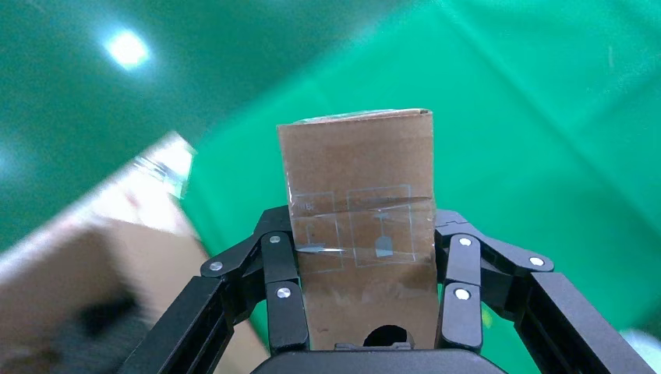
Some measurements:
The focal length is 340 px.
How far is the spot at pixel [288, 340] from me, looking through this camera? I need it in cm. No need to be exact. about 8 cm
